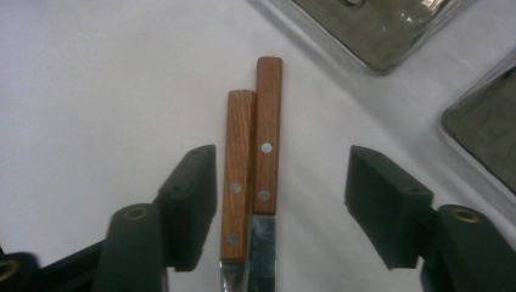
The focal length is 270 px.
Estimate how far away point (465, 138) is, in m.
0.15
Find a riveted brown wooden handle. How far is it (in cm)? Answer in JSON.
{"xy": [239, 167], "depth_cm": 14.6}
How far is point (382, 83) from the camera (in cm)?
17.0
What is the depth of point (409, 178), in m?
0.08
